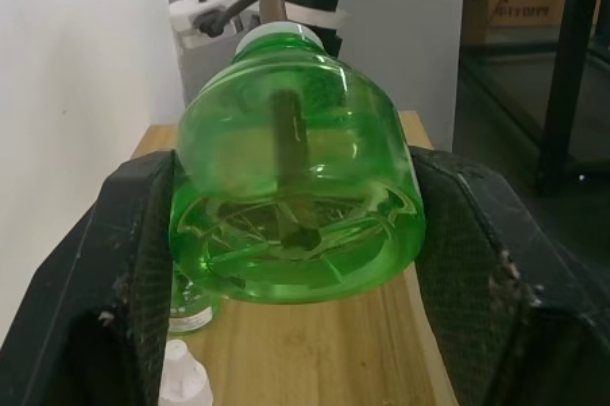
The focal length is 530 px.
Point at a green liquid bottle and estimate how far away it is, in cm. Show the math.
Pixel: (298, 209)
Edges: (178, 162), (410, 162)
Size in pixels = 410 - 178 = 232 px
Physical size: about 3.8 cm
Depth = focal length * physical size / size in pixels = 530 * 3.8 / 232 = 8.7 cm
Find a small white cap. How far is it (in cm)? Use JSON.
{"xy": [185, 387], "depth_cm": 26.4}
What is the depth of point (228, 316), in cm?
33.0
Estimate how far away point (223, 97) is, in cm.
9.3
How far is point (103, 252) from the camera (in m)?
0.067
